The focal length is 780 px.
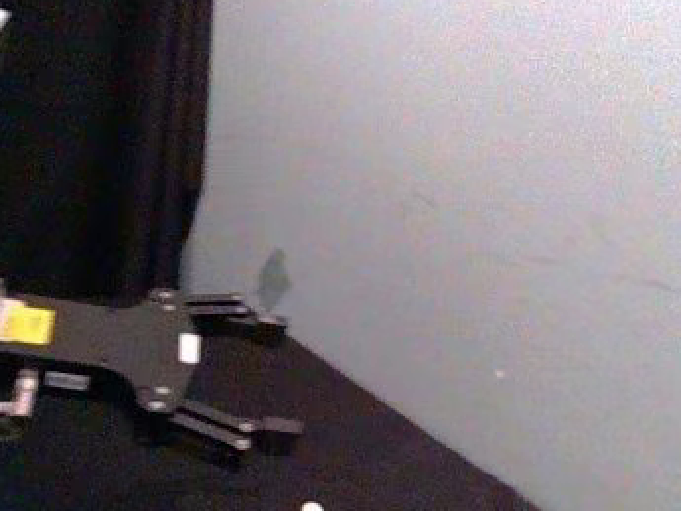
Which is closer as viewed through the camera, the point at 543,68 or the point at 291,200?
the point at 543,68

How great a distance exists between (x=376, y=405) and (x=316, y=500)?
17.6 cm

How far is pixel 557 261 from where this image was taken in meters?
0.549

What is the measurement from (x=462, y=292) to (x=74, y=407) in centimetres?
31.5

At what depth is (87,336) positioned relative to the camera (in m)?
0.359

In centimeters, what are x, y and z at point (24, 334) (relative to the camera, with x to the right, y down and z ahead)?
(-14.6, 3.6, 34.6)

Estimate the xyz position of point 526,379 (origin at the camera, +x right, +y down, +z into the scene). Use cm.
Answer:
(13.3, 9.0, 56.9)

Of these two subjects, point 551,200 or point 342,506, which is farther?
point 551,200

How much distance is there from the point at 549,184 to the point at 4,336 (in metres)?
0.374

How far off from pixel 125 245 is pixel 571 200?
0.628 m

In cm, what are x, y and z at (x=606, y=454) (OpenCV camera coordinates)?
(17.3, 13.1, 51.6)

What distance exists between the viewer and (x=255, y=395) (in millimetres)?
663

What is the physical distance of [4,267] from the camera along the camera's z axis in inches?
37.37

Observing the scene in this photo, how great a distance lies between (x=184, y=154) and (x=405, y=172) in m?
0.398

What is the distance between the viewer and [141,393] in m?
0.341

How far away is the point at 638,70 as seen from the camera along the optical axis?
0.498m

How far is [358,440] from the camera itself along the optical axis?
1.992 feet

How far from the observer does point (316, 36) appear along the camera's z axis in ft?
2.565

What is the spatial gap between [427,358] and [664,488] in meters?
0.221

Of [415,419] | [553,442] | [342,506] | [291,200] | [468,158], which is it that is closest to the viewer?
[342,506]

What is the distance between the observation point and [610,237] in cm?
51.4

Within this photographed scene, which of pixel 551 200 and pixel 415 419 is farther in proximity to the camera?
pixel 415 419

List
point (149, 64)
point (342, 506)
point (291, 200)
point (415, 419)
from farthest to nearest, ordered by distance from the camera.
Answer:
point (149, 64) > point (291, 200) > point (415, 419) > point (342, 506)
